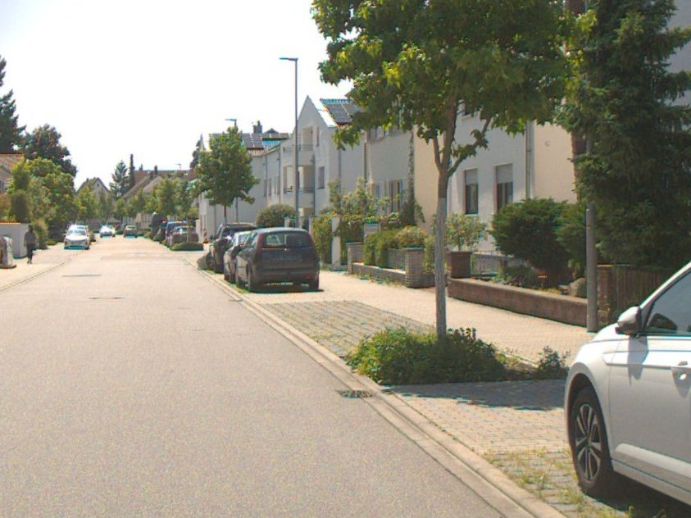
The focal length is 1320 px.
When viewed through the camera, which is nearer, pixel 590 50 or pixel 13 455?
pixel 13 455

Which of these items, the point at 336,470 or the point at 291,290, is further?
the point at 291,290

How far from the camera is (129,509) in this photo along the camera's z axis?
279 inches

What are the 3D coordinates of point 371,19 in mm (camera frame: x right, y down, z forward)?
(274, -2434, 14163)

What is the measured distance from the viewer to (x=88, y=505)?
23.6 feet

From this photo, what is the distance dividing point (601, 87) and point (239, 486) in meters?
10.5

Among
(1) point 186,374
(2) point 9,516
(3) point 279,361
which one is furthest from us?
(3) point 279,361

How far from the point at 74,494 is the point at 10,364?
7.41 metres

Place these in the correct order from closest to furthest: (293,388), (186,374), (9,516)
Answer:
(9,516), (293,388), (186,374)

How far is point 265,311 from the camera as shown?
78.8 ft

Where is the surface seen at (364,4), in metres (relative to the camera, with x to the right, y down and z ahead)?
(0.19, -2.56, 14.01)

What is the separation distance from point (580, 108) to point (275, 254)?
1454cm

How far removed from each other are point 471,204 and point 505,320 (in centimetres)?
2055

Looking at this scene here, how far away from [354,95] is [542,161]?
1835cm

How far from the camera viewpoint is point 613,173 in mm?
17729

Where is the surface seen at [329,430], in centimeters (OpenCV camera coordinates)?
(-13, 122, 996)

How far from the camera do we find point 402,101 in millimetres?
15536

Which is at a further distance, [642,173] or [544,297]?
[544,297]

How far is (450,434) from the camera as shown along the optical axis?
986 centimetres

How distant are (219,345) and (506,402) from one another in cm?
647

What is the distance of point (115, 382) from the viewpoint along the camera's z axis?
41.7 ft

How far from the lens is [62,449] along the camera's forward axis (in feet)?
29.1

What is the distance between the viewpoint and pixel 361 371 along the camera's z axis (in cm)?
1402
